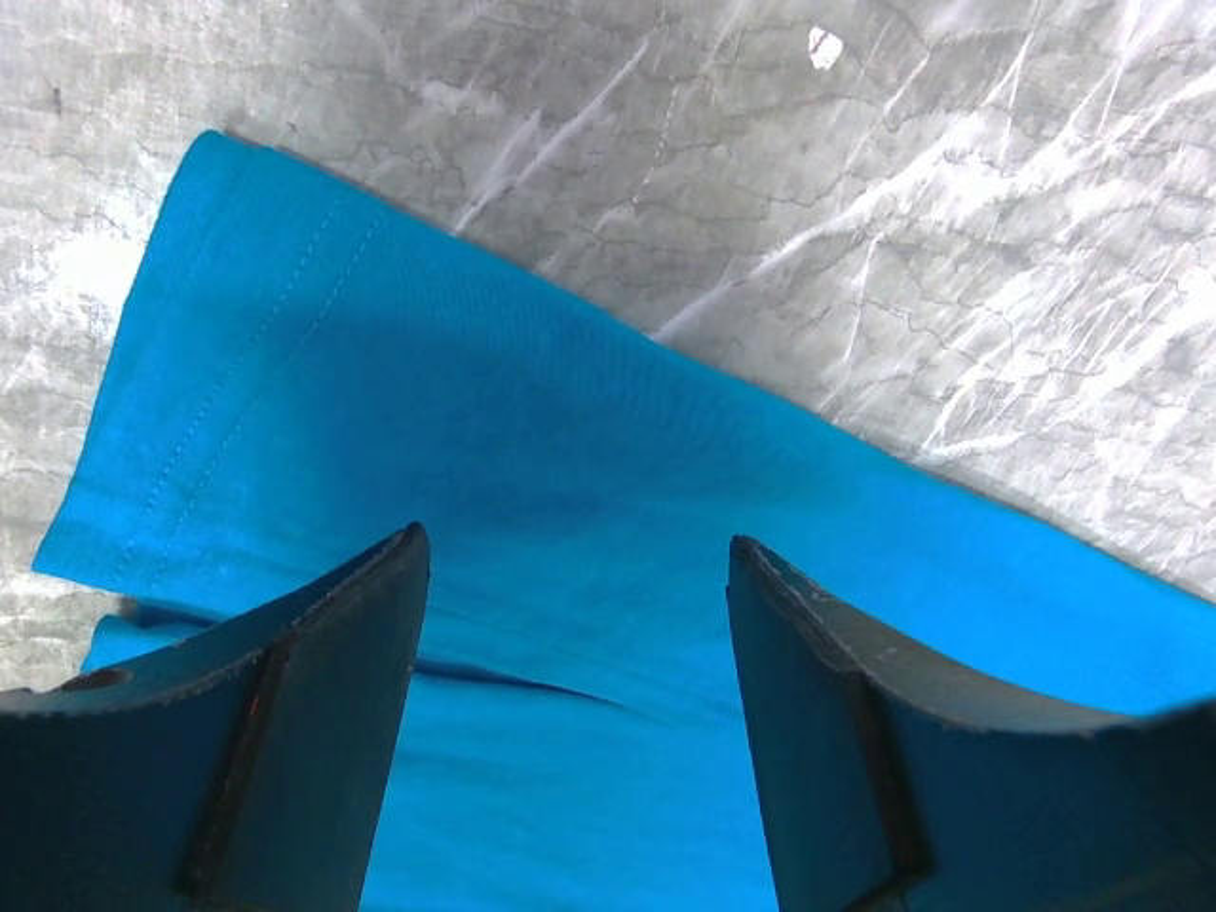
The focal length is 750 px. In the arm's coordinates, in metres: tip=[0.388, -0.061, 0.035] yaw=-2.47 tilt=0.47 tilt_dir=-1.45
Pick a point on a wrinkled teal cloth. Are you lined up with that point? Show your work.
Wrinkled teal cloth: at (331, 375)
Spot straight below the gripper: (555, 496)
Gap right in the image ≈ -0.043 m
Gap up in the image ≈ 0.034 m
Image right, in the arm's axes = (cos(yaw), sin(yaw)) = (cos(-2.47), sin(-2.47)) = (-0.783, -0.622)
Image up, in the arm's axes = (-sin(yaw), cos(yaw)) = (0.622, -0.783)
Move = gap right · image right + gap up · image up = -0.043 · (-0.783, -0.622) + 0.034 · (0.622, -0.783) = (0.055, 0.000) m
New position = tip + move = (0.388, -0.061) + (0.055, 0.000) = (0.443, -0.061) m
Length of the move = √(0.055² + 0.000²) = 0.055 m
Lined up (within 0.02 m)? 0.055 ≥ 0.02, so no
